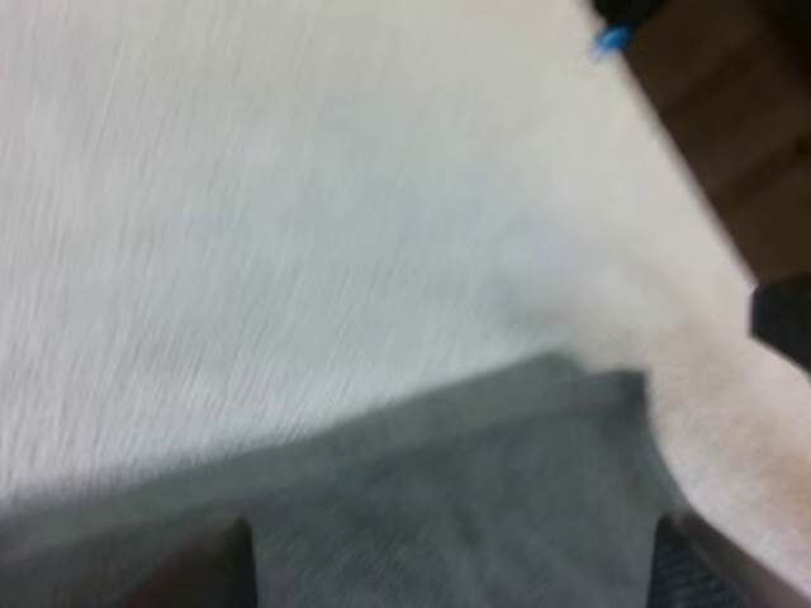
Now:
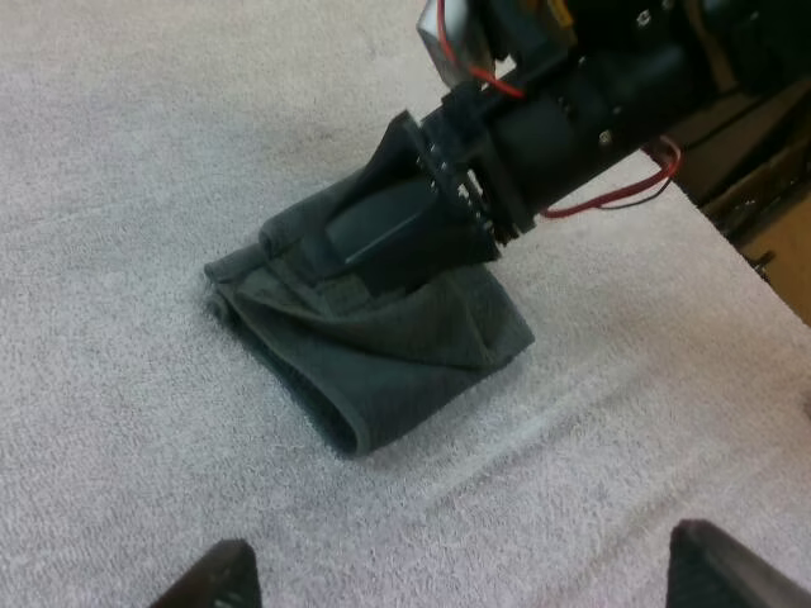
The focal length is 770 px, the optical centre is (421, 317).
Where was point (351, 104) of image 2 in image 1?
[536, 126]
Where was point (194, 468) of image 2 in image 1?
out of view
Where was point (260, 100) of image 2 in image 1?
[440, 88]
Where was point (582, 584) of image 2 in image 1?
out of view
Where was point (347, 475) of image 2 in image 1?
out of view
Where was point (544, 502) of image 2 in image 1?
out of view
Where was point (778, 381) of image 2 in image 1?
out of view
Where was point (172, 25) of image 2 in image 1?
out of view
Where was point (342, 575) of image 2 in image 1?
out of view
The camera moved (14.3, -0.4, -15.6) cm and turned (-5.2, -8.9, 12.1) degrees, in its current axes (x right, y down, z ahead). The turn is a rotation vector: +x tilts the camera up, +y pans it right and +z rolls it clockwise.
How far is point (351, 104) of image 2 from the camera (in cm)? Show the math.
Same point in image 1: (536, 126)
Lens distortion: small
Without the rotation = (536, 126) rotated by (5.2, 8.9, -12.1) degrees = (613, 8)
Disparity in x = 613 − 351 = 262 px
Pixels from centre = 613 − 421 = 192 px
Depth = (focal length × move right − pixels from centre × move ahead) / disparity = (770 × 14.3 − 192 × (-15.6)) / 262 = (11011 − (-2995.2)) / 262 = 14006.2 / 262 = 53.5 cm
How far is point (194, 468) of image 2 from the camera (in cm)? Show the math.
Same point in image 1: out of view, so can't triangulate
Estimated depth ≈ 36.3 cm
